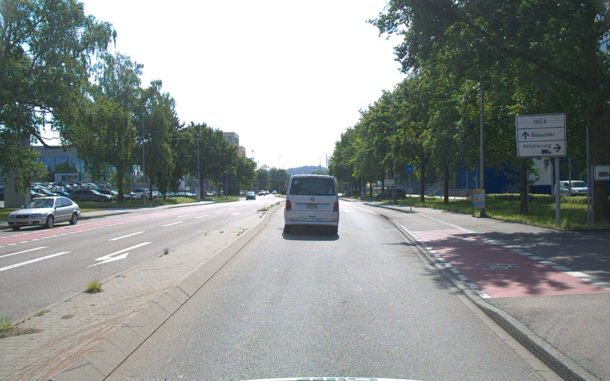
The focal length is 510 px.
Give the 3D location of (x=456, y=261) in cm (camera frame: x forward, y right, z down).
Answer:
(1107, 316, 153)

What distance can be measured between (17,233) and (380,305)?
19540mm

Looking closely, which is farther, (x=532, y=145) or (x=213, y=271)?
(x=532, y=145)

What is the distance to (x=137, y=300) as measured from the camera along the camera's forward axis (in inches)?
241

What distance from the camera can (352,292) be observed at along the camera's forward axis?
7.88 m

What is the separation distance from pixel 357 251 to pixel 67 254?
24.1ft

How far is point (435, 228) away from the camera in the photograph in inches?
770

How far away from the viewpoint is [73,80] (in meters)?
34.3

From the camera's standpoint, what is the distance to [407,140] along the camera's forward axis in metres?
48.1

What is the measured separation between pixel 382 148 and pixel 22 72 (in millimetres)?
35517

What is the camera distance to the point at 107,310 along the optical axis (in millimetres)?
5670

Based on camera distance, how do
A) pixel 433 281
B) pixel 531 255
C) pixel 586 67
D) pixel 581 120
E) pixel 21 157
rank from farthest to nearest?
pixel 21 157 > pixel 586 67 > pixel 581 120 > pixel 531 255 > pixel 433 281

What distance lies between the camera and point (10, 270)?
408 inches

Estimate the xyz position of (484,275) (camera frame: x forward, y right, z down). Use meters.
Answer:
(9.18, 3.13, 1.51)

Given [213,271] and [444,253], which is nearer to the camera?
[213,271]

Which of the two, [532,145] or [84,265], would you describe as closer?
[84,265]

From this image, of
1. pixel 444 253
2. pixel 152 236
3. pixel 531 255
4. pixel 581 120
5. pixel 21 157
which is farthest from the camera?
pixel 21 157

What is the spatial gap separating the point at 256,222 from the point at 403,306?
1418cm

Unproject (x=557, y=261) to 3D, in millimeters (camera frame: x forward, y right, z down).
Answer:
(10271, 4949, 1419)

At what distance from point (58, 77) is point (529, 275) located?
113 ft

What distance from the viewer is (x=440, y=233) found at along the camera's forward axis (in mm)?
17595

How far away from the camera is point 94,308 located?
5.73 meters

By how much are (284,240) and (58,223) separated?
14.5m
